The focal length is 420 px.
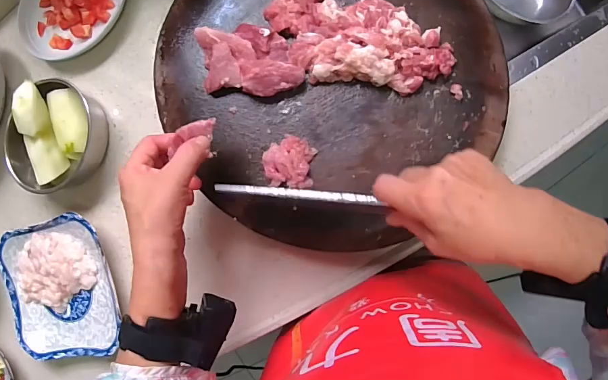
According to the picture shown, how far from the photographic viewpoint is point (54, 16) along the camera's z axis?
0.449 metres

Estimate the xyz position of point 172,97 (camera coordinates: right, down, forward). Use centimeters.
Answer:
(-14.1, -10.1, 42.5)

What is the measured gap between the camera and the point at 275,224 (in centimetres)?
41.5

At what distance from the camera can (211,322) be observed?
336 millimetres

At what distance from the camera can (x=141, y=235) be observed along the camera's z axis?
0.977 ft

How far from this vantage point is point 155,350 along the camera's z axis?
286 millimetres

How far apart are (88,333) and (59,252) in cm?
11.1

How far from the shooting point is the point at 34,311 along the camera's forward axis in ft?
1.508

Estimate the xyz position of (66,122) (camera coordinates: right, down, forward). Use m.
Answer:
(-0.278, -0.083, 0.426)

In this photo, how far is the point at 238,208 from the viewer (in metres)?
0.417

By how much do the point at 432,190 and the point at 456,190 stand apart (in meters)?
0.017

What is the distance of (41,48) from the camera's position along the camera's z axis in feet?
1.466

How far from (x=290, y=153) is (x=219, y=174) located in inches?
3.05

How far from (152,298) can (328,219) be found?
18.7 cm

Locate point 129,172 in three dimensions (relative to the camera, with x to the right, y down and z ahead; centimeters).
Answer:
(-14.5, -1.6, 32.2)

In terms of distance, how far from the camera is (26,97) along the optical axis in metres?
0.398
